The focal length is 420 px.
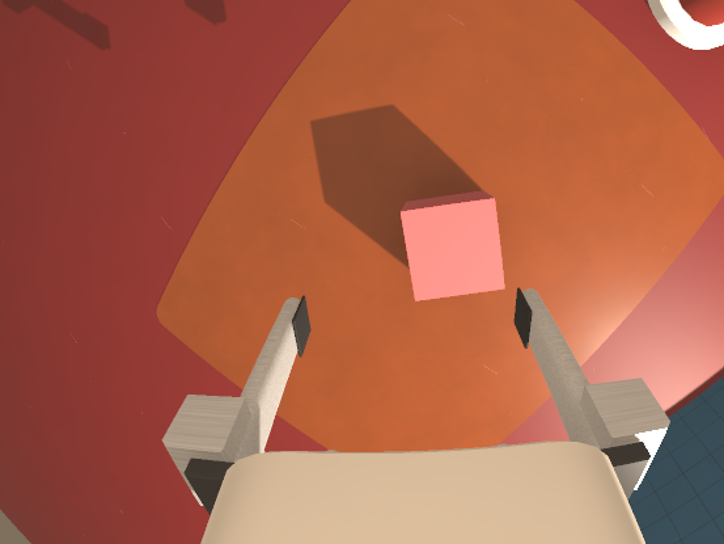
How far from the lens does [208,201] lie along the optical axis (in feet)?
1.123

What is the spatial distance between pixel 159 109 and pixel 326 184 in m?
0.174

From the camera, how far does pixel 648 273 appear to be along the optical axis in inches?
11.59

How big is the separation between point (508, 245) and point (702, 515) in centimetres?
47.8

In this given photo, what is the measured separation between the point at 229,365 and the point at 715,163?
0.480 metres

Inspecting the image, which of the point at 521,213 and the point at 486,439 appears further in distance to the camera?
the point at 486,439

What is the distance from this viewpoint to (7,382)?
48.1 cm

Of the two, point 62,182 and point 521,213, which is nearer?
point 521,213

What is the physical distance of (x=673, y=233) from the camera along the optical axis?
282 millimetres

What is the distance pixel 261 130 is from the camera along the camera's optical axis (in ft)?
1.043

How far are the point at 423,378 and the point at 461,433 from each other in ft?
0.231

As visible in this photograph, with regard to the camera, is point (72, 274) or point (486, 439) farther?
point (72, 274)

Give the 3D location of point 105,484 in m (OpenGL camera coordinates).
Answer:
(-0.392, -0.309, -0.492)

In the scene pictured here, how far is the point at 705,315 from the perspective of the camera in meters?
0.293

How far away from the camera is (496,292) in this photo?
1.056 feet

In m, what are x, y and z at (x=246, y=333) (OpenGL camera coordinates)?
(-0.105, -0.055, -0.370)

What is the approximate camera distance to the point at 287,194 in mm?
329
